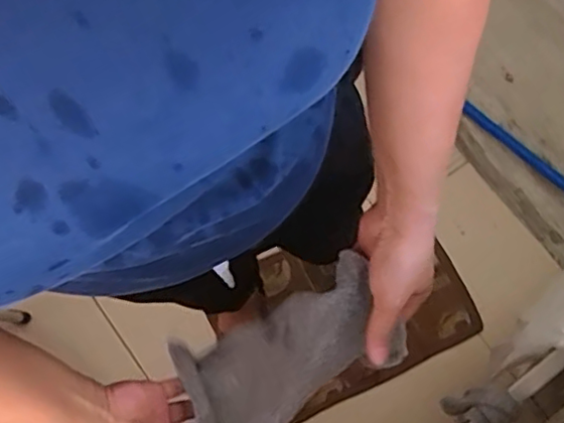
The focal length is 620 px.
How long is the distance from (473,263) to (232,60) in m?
1.194

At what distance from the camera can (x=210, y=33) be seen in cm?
22.2

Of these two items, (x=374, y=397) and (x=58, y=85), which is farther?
(x=374, y=397)

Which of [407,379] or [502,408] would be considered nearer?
[502,408]

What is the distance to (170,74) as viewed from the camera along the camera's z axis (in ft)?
0.750

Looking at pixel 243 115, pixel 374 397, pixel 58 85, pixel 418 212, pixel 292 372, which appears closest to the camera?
pixel 58 85

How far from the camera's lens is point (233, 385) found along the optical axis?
589mm

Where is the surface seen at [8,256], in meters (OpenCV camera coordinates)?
(-0.106, 0.018, 0.253)

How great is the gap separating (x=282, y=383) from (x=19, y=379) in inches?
8.63

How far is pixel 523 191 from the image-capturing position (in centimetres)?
131.5

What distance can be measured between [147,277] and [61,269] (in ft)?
0.386

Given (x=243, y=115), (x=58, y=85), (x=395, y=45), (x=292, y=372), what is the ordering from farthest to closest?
(x=292, y=372) > (x=395, y=45) > (x=243, y=115) > (x=58, y=85)

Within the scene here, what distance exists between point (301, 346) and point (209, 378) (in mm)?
101

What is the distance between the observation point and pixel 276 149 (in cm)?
35.5

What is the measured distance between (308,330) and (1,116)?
382 mm

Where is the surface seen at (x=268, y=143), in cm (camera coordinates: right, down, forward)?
(-0.7, -3.7, 35.0)

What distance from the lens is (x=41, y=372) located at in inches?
18.24

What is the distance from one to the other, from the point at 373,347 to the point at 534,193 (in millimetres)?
933

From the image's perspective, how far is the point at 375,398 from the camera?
4.048 ft

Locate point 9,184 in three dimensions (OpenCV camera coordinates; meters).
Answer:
(-0.097, -0.009, 0.234)

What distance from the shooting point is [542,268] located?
4.250ft

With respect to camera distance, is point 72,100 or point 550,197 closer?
point 72,100

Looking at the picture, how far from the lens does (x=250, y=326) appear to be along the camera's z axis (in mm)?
606
